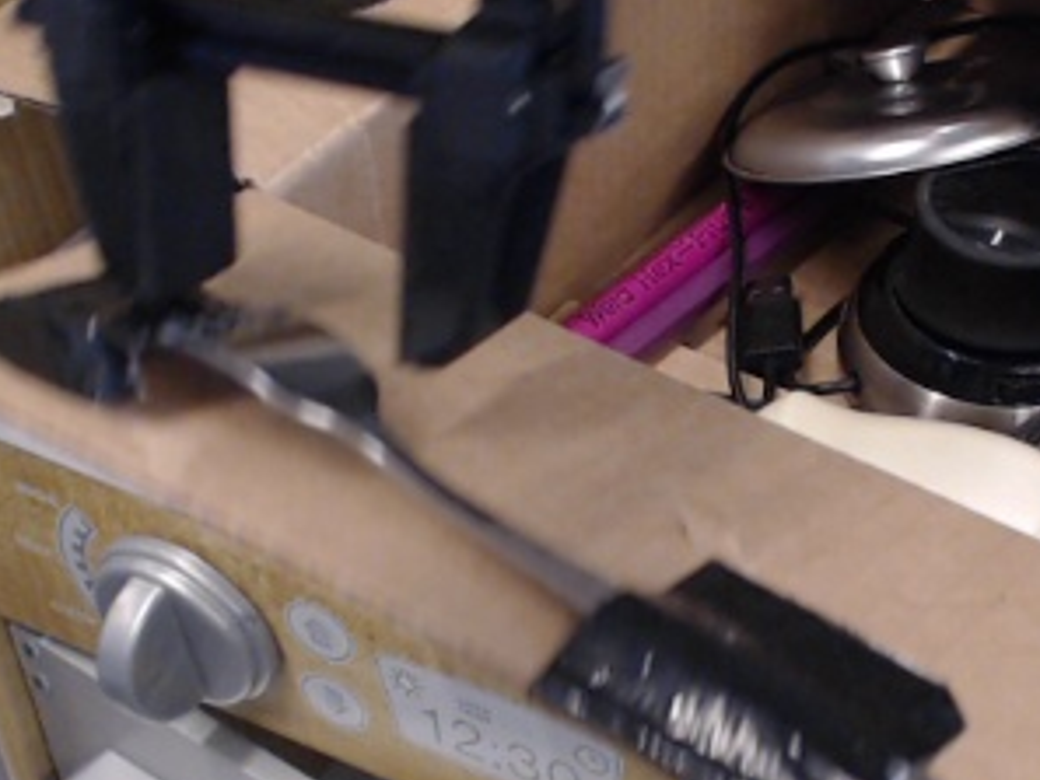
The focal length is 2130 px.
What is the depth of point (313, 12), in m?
0.32
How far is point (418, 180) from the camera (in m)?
0.31
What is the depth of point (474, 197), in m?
0.31
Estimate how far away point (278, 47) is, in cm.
32.4
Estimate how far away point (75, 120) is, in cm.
33.1
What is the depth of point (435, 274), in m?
0.32
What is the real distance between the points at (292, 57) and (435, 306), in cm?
4.4
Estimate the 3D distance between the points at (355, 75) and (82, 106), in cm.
4.5
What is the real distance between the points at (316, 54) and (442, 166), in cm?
3.0
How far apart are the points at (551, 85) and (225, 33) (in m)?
0.06
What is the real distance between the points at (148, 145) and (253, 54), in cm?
2.5
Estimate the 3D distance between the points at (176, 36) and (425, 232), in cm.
5.3
